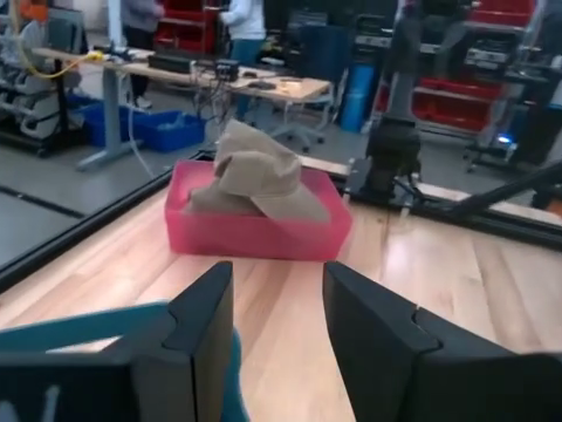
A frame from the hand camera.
Do you need to move left to be aligned with the pink bin located at [246, 236]? True or false? Answer: True.
How much approach distance remains between the fingertips and the pale beige hat located at [256, 186], in mm? Tell me briefly. Answer: Looks like 371 millimeters.
Sighting down the gripper, is the pale beige hat located at [256, 186] within 47 millimeters of that line? True or false? Answer: False.
